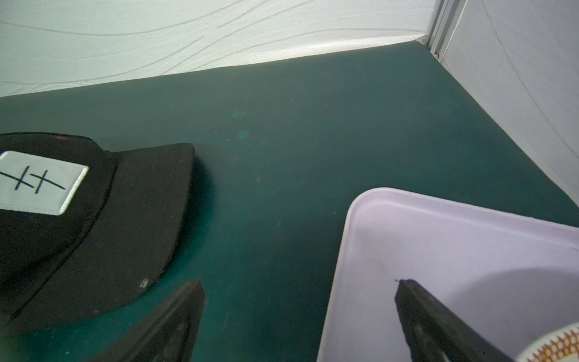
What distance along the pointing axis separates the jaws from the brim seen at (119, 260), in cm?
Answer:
5.7 cm
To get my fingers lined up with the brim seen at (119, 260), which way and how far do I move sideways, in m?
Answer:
0.148 m left
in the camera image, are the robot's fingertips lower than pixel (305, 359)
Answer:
no
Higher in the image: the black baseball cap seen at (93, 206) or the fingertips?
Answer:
the black baseball cap seen at (93, 206)
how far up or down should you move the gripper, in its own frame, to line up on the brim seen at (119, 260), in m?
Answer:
0.046 m down
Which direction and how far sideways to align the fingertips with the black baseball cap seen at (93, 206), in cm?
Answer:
18.0 cm left
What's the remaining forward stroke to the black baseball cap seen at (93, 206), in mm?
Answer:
84 mm
